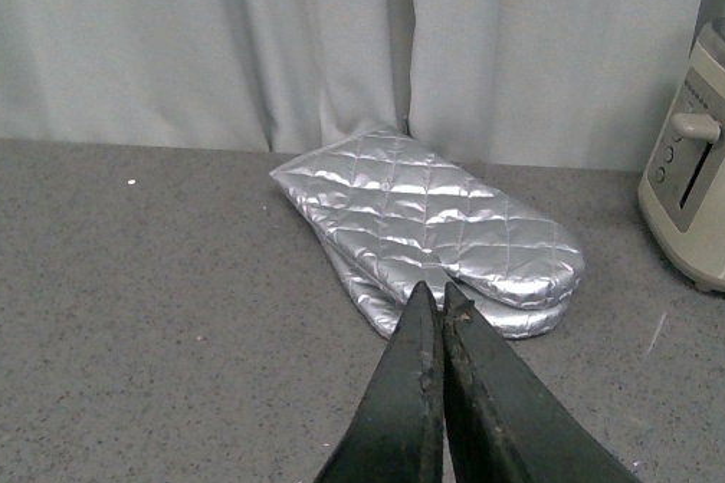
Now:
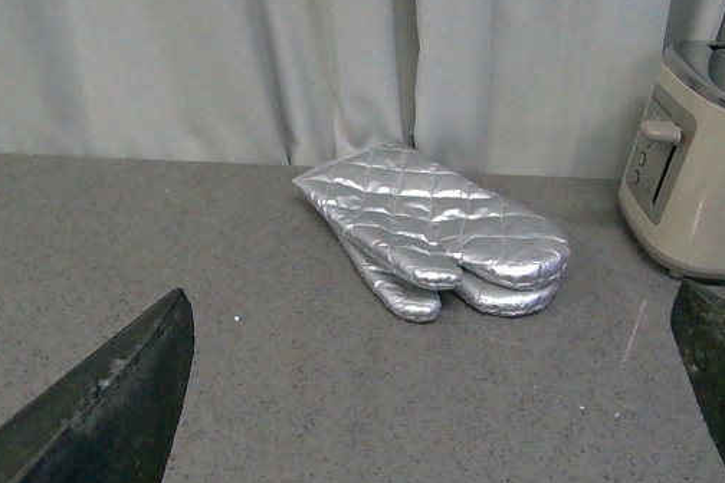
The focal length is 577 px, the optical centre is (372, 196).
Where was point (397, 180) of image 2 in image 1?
[388, 174]
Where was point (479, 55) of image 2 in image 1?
[484, 31]
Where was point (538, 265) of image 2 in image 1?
[547, 281]
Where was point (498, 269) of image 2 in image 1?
[501, 285]
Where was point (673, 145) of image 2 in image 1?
[709, 143]
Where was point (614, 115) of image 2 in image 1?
[635, 101]
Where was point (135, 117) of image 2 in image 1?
[98, 97]
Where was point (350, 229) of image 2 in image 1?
[332, 233]
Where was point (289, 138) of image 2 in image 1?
[271, 122]
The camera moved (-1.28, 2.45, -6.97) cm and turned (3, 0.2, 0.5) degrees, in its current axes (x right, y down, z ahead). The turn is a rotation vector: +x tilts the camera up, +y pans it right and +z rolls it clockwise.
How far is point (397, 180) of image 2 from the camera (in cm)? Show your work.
In image 1: (388, 174)
Lens distortion: small
With the camera's turn undone = (388, 174) rotated by (-3, -0.2, -0.5) degrees = (386, 204)
Disparity in y = 204 - 180 = 24 px
Pixels from centre = 204 - 196 = 8 px
Depth = (focal length · move down - pixels from centre · move ahead) / disparity = (577 · 2.45 - 8 · (-6.97)) / 24 = (1413.65 - (-55.76)) / 24 = 1469.41 / 24 = 61.2 cm
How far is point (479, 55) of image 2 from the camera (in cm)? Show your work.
In image 1: (484, 31)
Lens distortion: small
With the camera's turn undone = (484, 31) rotated by (-3, -0.2, -0.5) degrees = (479, 62)
Disparity in y = 62 - 55 = 7 px, too small to triangulate
Depth by eye ≈ 61.0 cm
